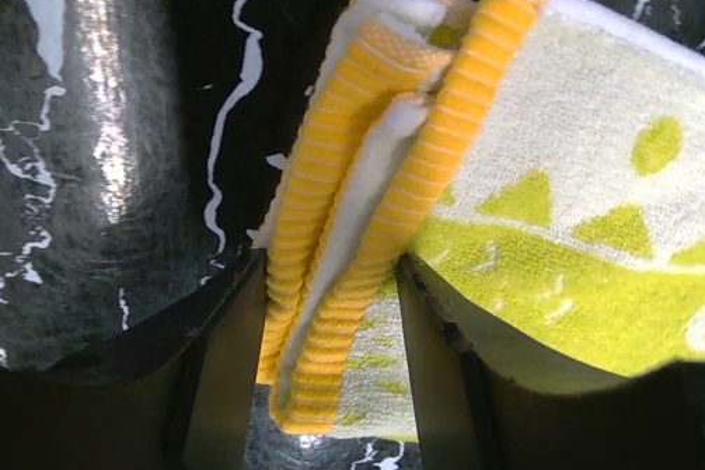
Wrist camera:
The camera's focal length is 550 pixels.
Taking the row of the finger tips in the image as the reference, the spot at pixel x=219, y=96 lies above it.
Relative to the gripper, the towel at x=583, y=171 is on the right.
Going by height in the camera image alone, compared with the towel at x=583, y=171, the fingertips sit lower.
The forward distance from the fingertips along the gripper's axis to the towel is 0.012 m.
